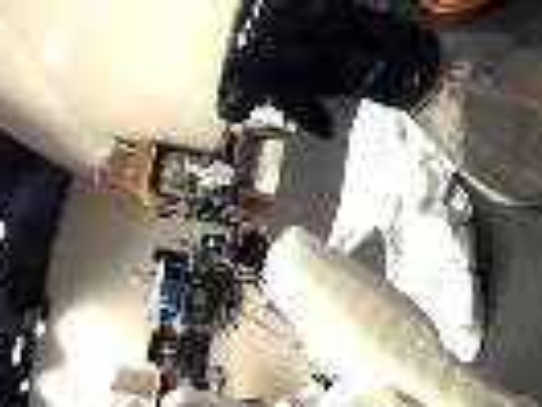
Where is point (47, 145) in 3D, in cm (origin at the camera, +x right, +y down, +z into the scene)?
(-312.9, -72.0, 368.2)

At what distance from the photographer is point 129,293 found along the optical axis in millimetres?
5464

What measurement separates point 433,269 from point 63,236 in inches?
259.37

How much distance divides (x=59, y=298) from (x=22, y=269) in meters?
0.982

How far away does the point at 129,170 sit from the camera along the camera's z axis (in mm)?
2499

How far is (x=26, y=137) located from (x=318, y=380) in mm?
4561

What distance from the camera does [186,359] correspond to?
503.2 cm

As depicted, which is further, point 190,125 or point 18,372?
point 18,372

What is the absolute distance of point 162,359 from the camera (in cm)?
524.7

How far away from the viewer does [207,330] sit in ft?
16.864

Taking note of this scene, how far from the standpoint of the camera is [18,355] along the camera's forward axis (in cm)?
434.7

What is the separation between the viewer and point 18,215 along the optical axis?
4132 mm

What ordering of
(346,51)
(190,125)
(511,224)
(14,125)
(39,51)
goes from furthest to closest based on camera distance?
(14,125)
(190,125)
(39,51)
(511,224)
(346,51)

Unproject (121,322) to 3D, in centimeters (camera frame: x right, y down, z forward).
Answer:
(-270.5, 229.7, 532.2)

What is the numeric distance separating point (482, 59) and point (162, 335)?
618.2 cm

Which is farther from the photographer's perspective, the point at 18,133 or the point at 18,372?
the point at 18,372

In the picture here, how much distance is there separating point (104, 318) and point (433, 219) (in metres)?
6.293

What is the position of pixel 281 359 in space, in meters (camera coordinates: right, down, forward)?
(0.107, 1.356, 2.617)

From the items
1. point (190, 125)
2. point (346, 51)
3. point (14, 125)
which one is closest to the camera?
point (346, 51)

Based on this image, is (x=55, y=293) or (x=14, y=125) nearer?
(x=14, y=125)

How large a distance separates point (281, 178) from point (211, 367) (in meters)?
4.442

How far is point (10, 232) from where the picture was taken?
13.018ft

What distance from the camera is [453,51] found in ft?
0.304
